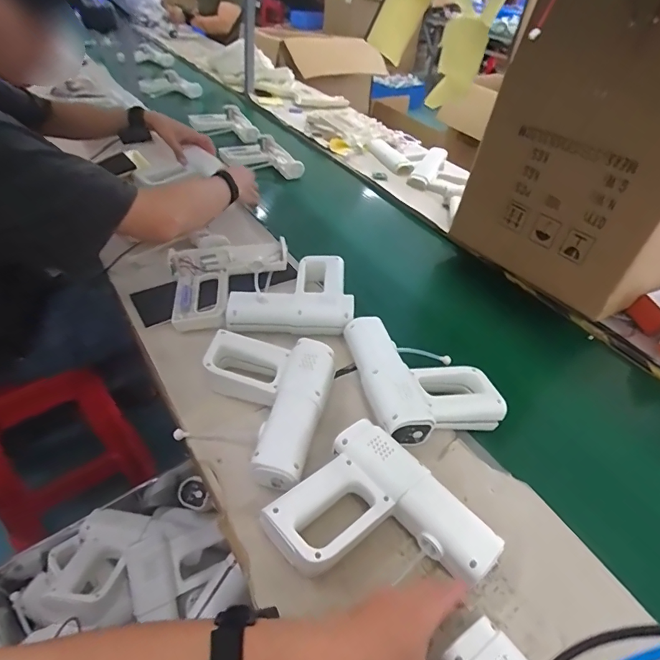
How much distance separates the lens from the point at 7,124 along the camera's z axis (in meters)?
0.579

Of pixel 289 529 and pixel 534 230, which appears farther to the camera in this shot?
pixel 534 230

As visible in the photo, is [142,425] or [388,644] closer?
[388,644]

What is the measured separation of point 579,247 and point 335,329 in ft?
1.514

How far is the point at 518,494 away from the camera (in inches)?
21.33

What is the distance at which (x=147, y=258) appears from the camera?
0.891m

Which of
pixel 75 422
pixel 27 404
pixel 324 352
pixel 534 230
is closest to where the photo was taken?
pixel 324 352

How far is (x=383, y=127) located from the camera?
157.5 centimetres

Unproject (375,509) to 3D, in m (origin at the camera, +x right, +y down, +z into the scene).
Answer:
(0.051, 0.202, 0.476)

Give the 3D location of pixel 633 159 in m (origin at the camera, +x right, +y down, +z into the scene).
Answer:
(0.477, -0.268, 0.665)

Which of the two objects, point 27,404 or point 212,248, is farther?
point 27,404

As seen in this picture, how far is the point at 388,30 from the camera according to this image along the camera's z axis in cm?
44.0

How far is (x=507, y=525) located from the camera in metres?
0.511

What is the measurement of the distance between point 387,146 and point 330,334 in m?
0.960

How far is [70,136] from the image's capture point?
3.501 ft

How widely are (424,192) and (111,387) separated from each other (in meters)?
1.097

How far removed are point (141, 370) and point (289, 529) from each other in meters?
0.975

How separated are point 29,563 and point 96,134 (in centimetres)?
100.0

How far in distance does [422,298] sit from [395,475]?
73.2 centimetres

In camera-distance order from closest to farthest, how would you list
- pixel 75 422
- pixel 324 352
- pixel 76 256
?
pixel 324 352, pixel 76 256, pixel 75 422

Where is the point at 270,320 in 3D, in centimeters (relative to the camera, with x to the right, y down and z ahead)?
(-9.8, -1.5, 70.0)

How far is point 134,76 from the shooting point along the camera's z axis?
221.0 cm

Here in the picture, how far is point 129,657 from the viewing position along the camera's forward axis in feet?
1.055
